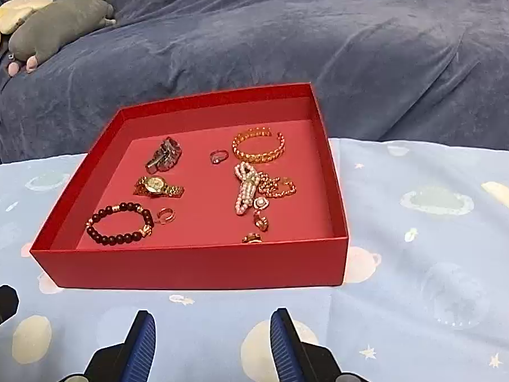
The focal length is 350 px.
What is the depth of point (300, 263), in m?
0.217
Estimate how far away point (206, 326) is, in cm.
23.2
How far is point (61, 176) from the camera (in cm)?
42.1
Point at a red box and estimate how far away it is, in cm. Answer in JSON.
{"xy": [196, 251], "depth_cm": 22.0}
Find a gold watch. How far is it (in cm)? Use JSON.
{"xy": [149, 185], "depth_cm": 33.9}
